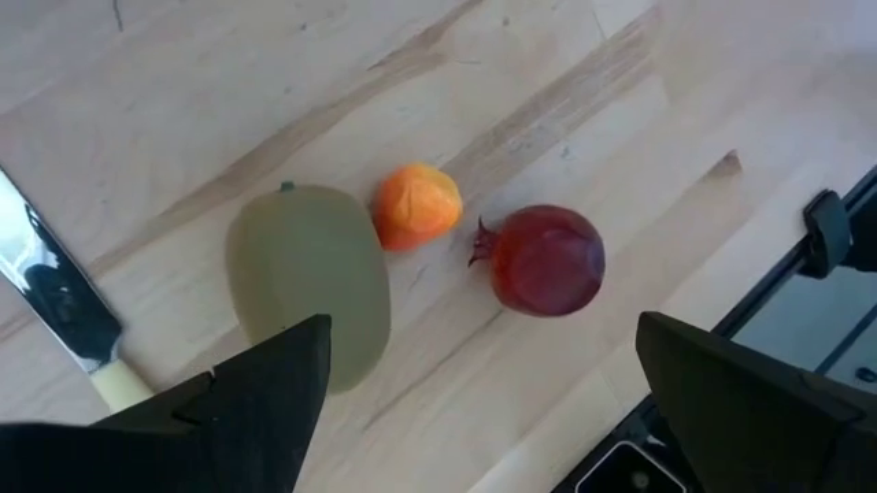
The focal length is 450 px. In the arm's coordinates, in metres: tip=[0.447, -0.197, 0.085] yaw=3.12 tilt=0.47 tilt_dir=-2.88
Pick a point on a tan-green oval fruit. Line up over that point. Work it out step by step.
Tan-green oval fruit: pixel (303, 247)
Where the gripper would land: (379, 259)
Error right in the picture ≈ -0.035 m
Error up in the picture ≈ 0.015 m
Picture right, in the arm's axes = (cos(yaw), sin(yaw)) = (cos(3.12), sin(3.12)) = (-1.000, 0.022)
Picture up, in the arm's axes = (-sin(yaw), cos(yaw)) = (-0.022, -1.000)
Move = error right × picture right + error up × picture up = -0.035 × (-1.000, 0.022) + 0.015 × (-0.022, -1.000) = (0.035, -0.016) m
New position = tip + move = (0.447, -0.197) + (0.035, -0.016) = (0.482, -0.213) m
Distance to move = √(0.035² + (-0.016)²) = 0.038 m
Lined up before moving (within 0.02 m)? 0.038 ≥ 0.02, so no
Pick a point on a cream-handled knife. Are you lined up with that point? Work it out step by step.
Cream-handled knife: pixel (37, 266)
Where the gripper would land: (379, 259)
Error right in the picture ≈ -0.109 m
Error up in the picture ≈ 0.009 m
Picture right, in the arm's axes = (cos(yaw), sin(yaw)) = (cos(3.12), sin(3.12)) = (-1.000, 0.022)
Picture up, in the arm's axes = (-sin(yaw), cos(yaw)) = (-0.022, -1.000)
Move = error right × picture right + error up × picture up = -0.109 × (-1.000, 0.022) + 0.009 × (-0.022, -1.000) = (0.109, -0.011) m
New position = tip + move = (0.447, -0.197) + (0.109, -0.011) = (0.556, -0.208) m
Distance to move = √(0.109² + (-0.011)²) = 0.110 m
Lined up (within 0.02 m)? 0.110 ≥ 0.02, so no
